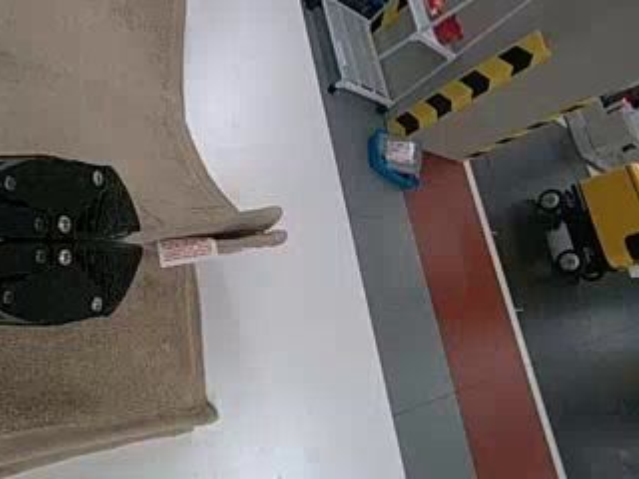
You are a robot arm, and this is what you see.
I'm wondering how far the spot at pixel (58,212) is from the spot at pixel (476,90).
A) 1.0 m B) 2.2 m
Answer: B
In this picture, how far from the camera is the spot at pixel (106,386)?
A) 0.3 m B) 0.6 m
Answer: A
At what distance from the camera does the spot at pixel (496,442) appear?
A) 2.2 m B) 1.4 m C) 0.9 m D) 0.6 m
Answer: A
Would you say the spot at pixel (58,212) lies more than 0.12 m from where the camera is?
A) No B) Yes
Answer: B
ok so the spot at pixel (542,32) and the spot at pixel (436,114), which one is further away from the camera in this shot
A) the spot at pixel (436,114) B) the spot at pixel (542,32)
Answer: A
